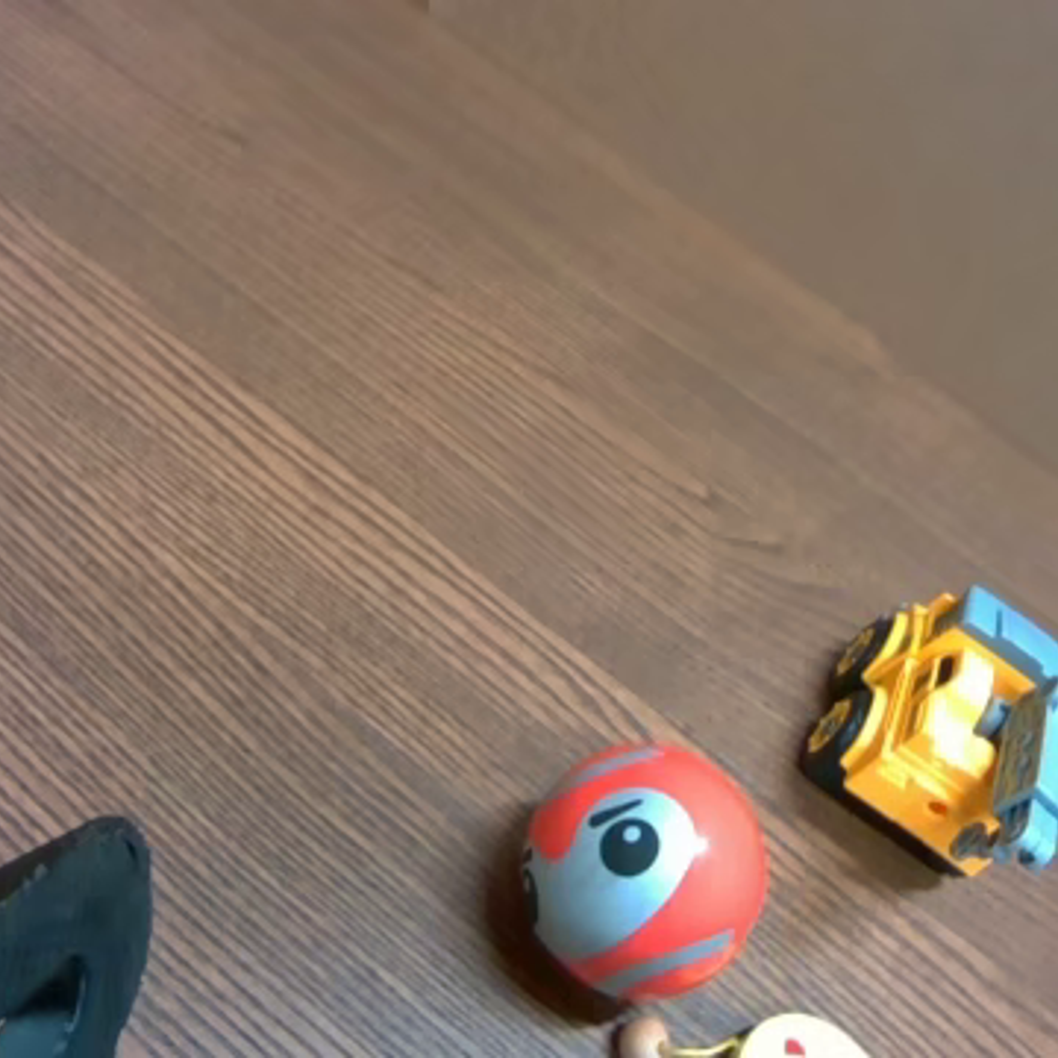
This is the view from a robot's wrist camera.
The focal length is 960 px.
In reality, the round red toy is 5.6 centimeters wide.
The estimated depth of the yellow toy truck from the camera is 28.0 centimeters.
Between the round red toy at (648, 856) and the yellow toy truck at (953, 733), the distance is 11.8 centimeters.
